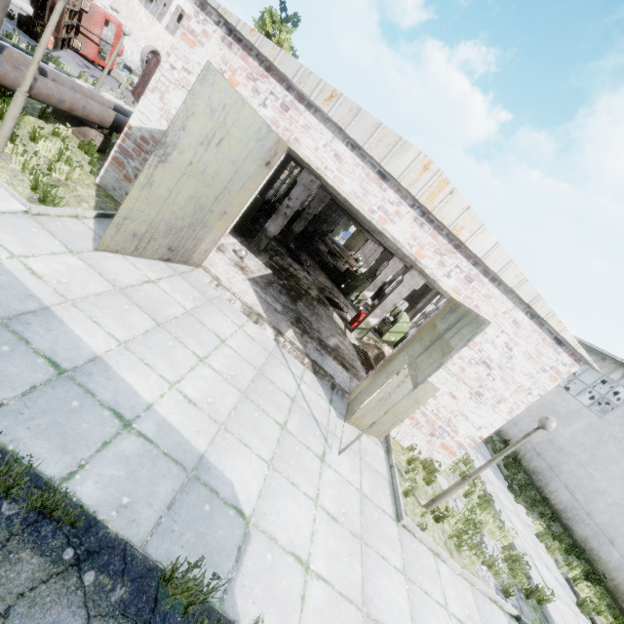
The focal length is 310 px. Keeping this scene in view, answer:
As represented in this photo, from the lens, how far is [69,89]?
9008 mm

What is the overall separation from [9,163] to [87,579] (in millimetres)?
7556

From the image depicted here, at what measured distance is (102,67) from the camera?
72.0 feet

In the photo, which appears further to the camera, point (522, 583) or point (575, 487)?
point (575, 487)

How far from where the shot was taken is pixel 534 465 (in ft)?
57.4

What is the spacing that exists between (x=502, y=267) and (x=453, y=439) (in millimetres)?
4933

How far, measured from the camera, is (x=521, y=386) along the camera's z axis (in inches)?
324

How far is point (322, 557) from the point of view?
14.5 feet

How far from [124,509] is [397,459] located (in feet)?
22.3

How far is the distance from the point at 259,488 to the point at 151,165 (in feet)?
18.4

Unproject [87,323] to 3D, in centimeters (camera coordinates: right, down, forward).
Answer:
(-335, 17, 466)

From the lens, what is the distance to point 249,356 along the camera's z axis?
7.05m

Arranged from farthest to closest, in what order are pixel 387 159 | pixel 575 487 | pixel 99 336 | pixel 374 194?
1. pixel 575 487
2. pixel 374 194
3. pixel 387 159
4. pixel 99 336

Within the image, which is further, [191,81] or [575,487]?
[575,487]

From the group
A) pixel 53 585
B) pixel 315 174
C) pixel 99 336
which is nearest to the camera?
pixel 53 585

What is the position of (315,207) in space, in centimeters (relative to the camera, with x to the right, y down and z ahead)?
(20, -628, 1870)

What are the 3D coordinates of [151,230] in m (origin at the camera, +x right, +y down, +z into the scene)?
(-3.34, -1.69, 6.49)

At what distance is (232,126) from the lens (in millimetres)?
5992

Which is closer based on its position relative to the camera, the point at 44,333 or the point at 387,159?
the point at 44,333

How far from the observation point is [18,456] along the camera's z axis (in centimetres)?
295

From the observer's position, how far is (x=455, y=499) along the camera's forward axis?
8820 millimetres

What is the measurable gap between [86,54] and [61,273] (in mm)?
23959

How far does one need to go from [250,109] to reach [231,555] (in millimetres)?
7108
